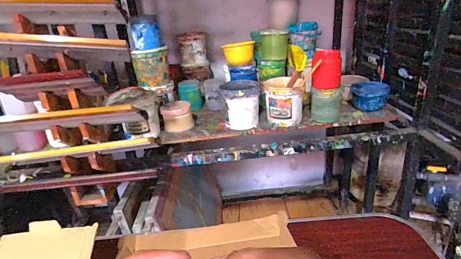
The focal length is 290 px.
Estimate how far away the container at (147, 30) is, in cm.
94.2
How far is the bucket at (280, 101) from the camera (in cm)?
92.3
